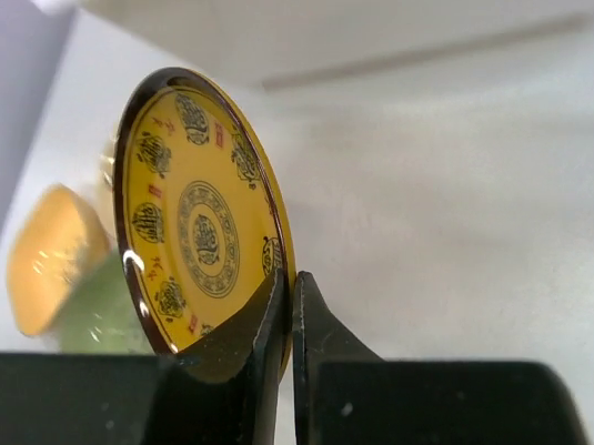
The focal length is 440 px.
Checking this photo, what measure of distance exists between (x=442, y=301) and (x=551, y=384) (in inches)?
8.85

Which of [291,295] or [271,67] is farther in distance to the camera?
[271,67]

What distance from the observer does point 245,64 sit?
0.331 m

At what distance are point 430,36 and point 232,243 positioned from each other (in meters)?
0.180

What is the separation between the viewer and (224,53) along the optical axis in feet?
1.031

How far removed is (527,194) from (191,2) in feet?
0.707

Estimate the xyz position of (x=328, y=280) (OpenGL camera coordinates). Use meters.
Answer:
(0.021, -0.039, -0.294)

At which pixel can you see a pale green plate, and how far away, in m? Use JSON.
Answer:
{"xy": [110, 315], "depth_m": 0.416}

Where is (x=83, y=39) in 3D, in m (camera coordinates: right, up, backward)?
(-0.293, 0.252, -0.608)

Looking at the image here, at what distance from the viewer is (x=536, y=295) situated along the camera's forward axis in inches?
8.61

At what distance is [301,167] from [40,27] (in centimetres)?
55.0

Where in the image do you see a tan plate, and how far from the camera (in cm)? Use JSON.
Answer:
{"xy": [52, 253], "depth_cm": 50.5}

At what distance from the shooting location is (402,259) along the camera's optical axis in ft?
0.874

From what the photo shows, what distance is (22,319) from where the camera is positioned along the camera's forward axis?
460 mm

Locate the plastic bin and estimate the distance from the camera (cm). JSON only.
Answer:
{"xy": [342, 8], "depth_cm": 24.1}

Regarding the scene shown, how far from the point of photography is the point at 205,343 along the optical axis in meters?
0.086

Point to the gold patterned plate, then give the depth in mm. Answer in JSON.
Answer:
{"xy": [194, 219], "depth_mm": 210}

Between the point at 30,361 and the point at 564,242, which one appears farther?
the point at 564,242

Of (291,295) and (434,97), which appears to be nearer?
(291,295)

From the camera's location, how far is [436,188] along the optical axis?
0.264 metres

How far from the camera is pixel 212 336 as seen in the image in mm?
90
